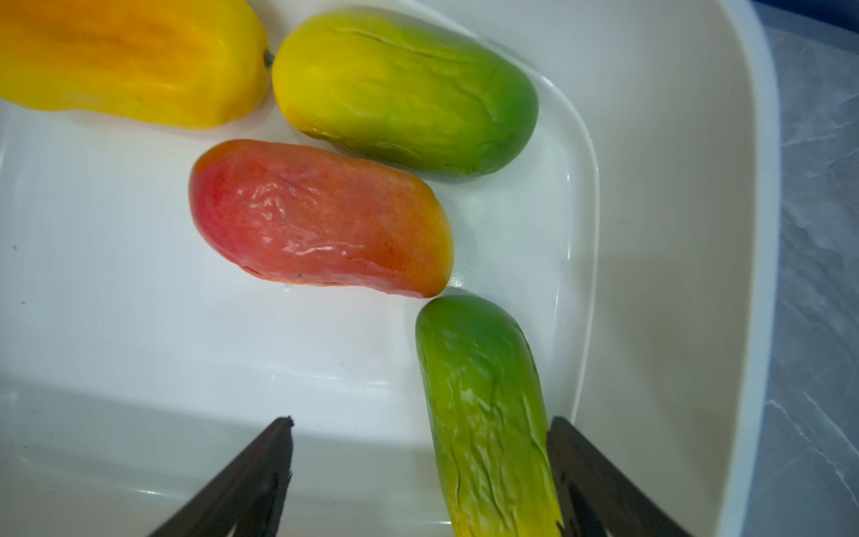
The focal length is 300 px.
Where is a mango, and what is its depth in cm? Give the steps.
Position in the image: (389, 86)
Edge pixels: (277, 53), (533, 130)
Span in pixels = √((533 − 277)² + (130 − 53)²) = 267 px
Real span ≈ 11.7 cm
Distance from the camera = focal length × real span / span in pixels = 300 × 11.7 / 267 = 13.1 cm
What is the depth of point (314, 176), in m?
0.121
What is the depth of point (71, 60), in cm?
12.3
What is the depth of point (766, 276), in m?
0.104
